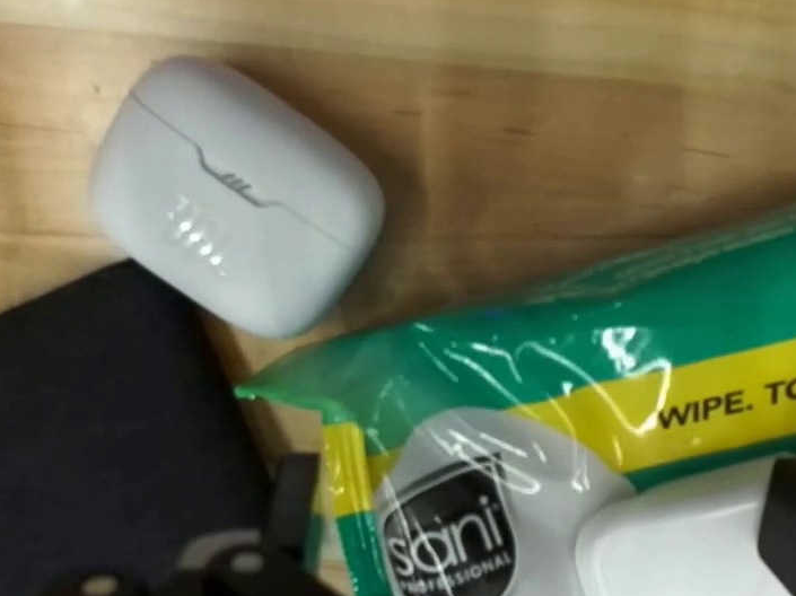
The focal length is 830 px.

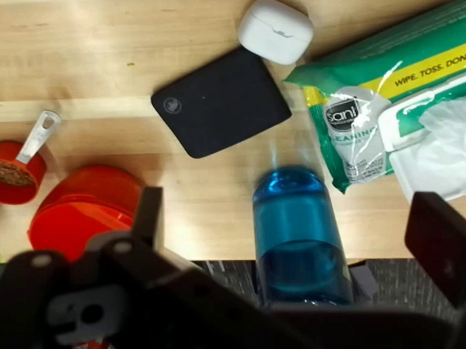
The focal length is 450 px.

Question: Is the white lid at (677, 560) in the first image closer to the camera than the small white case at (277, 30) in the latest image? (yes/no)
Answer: Yes

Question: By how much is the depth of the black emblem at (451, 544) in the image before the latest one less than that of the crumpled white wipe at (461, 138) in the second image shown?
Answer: 23.5 centimeters

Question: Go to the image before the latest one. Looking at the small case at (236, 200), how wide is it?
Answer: 6.1 centimeters

